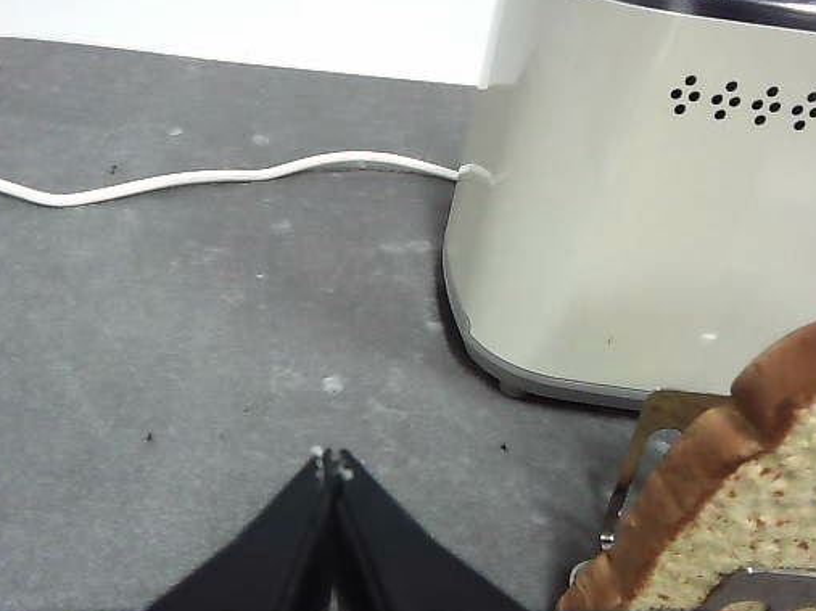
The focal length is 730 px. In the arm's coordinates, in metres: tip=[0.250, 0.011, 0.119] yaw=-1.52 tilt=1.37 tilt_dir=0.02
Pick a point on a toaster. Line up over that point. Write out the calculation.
Toaster: pixel (626, 182)
Spot straight below the gripper: below the picture
Error right in the picture ≈ 0.104 m
Error up in the picture ≈ 0.147 m
Picture right, in the arm's axes = (cos(yaw), sin(yaw)) = (cos(-1.52), sin(-1.52)) = (0.051, -0.999)
Picture up, in the arm's axes = (-sin(yaw), cos(yaw)) = (0.999, 0.051)
Move = error right × picture right + error up × picture up = 0.104 × (0.051, -0.999) + 0.147 × (0.999, 0.051) = (0.152, -0.096) m
New position = tip + move = (0.250, 0.011) + (0.152, -0.096) = (0.402, -0.085) m
Distance to move = √(0.152² + (-0.096)²) = 0.180 m
Lined up to begin with (within 0.02 m)? 0.180 ≥ 0.02, so no
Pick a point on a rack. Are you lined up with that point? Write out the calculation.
Rack: pixel (771, 592)
Spot straight below the gripper: below the picture
Error right in the picture ≈ 0.124 m
Error up in the picture ≈ 0.029 m
Picture right, in the arm's axes = (cos(yaw), sin(yaw)) = (cos(-1.52), sin(-1.52)) = (0.051, -0.999)
Picture up, in the arm's axes = (-sin(yaw), cos(yaw)) = (0.999, 0.051)
Move = error right × picture right + error up × picture up = 0.124 × (0.051, -0.999) + 0.029 × (0.999, 0.051) = (0.035, -0.122) m
New position = tip + move = (0.250, 0.011) + (0.035, -0.122) = (0.285, -0.111) m
Distance to move = √(0.035² + (-0.122)²) = 0.127 m
Lined up (within 0.02 m)? 0.127 ≥ 0.02, so no
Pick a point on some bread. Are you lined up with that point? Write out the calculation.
Bread: pixel (739, 504)
Spot straight below the gripper: below the picture
Error right in the picture ≈ 0.099 m
Error up in the picture ≈ 0.026 m
Picture right, in the arm's axes = (cos(yaw), sin(yaw)) = (cos(-1.52), sin(-1.52)) = (0.051, -0.999)
Picture up, in the arm's axes = (-sin(yaw), cos(yaw)) = (0.999, 0.051)
Move = error right × picture right + error up × picture up = 0.099 × (0.051, -0.999) + 0.026 × (0.999, 0.051) = (0.031, -0.098) m
New position = tip + move = (0.250, 0.011) + (0.031, -0.098) = (0.281, -0.087) m
Distance to move = √(0.031² + (-0.098)²) = 0.103 m
Lined up (within 0.02 m)? 0.103 ≥ 0.02, so no
